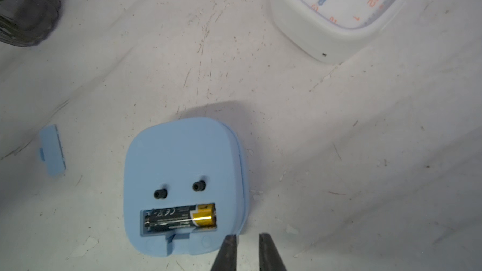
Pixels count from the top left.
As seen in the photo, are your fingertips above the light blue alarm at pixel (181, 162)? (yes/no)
No.

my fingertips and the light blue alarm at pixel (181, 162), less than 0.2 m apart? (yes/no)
Yes.

